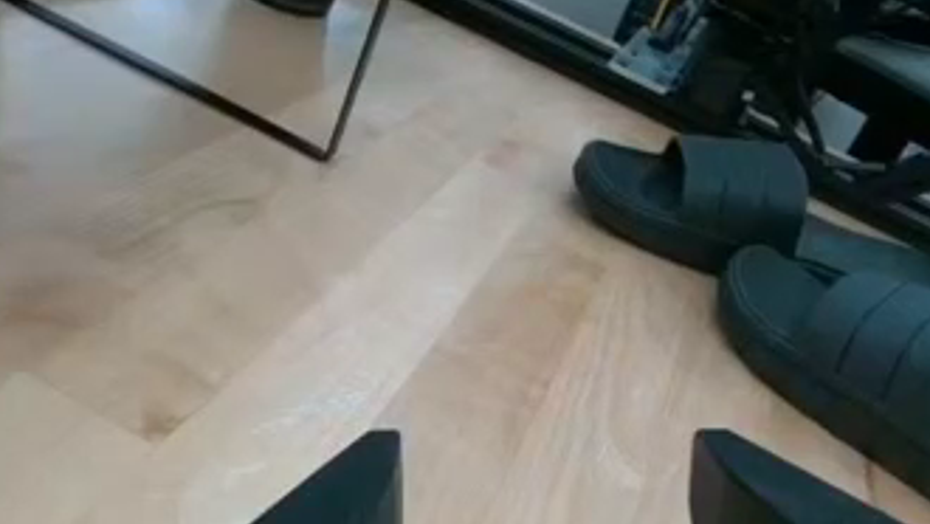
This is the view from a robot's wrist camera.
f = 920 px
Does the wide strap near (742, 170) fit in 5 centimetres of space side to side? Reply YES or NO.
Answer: NO.
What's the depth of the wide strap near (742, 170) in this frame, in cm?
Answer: Around 51.3 centimetres.
